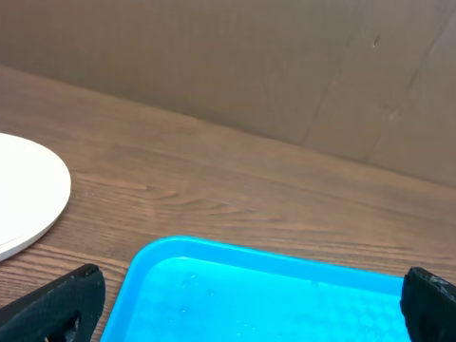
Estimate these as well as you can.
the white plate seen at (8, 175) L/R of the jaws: left
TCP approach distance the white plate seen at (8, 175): 213mm
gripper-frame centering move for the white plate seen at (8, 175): 255mm to the left, then 71mm down
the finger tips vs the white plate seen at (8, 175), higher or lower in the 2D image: lower
